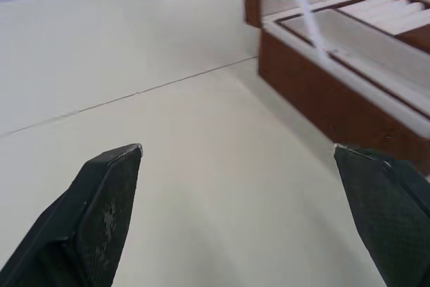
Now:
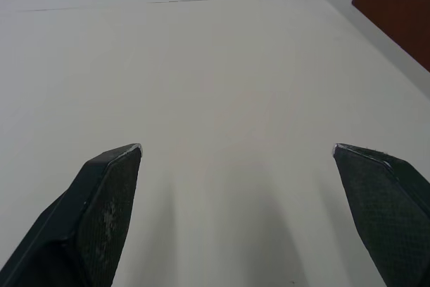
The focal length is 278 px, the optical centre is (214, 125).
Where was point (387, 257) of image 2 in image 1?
on the gripper
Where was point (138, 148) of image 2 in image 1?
on the gripper
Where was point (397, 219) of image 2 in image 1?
on the gripper
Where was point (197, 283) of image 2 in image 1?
out of view
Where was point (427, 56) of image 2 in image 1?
[333, 131]
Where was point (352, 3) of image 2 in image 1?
[258, 73]
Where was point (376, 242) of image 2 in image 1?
on the gripper
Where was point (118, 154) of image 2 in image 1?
on the gripper
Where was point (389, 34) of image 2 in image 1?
[297, 107]
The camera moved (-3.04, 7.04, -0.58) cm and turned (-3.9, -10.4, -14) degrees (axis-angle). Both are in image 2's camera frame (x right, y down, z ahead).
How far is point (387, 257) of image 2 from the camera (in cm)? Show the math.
Same point in image 1: it moves with the camera, so can't triangulate
Depth by eye ~ 7.0 cm
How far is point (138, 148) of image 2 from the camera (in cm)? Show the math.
Same point in image 1: it moves with the camera, so can't triangulate
Depth by eye ~ 9.8 cm
